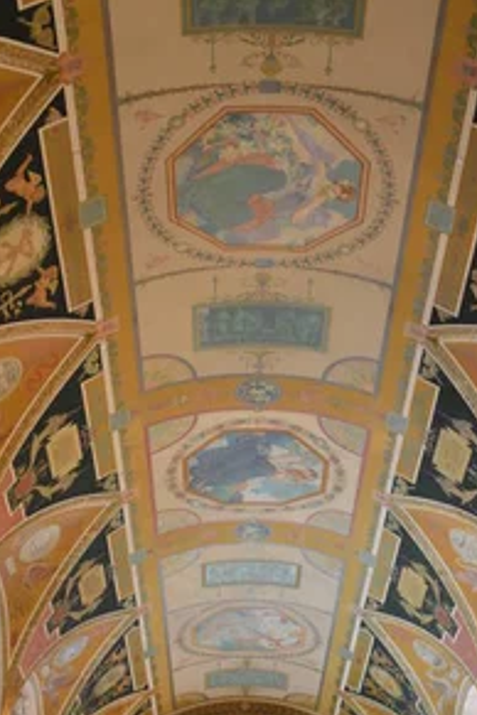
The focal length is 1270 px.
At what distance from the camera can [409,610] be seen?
19.3m

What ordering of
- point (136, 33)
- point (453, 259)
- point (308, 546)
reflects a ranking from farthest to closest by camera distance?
1. point (308, 546)
2. point (453, 259)
3. point (136, 33)

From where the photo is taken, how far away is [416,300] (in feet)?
43.8

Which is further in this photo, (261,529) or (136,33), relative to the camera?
(261,529)

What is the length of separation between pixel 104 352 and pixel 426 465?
14.5 ft

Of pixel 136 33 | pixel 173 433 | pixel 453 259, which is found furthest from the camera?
pixel 173 433

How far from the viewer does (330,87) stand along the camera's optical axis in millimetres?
11153

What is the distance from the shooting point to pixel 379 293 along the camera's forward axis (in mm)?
13553

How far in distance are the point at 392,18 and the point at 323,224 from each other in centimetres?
286

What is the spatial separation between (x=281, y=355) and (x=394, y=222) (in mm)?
3156

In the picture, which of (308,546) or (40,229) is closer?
(40,229)

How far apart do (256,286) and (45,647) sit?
25.0 feet

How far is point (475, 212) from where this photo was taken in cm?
1177

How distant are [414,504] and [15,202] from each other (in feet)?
25.3

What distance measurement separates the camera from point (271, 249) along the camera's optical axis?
43.6ft

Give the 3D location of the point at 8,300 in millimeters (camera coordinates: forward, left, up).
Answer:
(12463, 2242, 552)

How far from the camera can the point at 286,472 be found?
1783 centimetres

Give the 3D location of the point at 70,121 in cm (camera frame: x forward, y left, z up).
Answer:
(1102, 145, 204)

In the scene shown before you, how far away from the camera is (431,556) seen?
17.4 metres

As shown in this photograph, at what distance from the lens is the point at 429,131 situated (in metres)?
11.3

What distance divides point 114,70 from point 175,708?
58.1 ft

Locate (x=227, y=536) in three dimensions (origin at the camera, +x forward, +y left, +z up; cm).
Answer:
(1964, 17, -277)

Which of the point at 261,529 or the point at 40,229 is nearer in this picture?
the point at 40,229
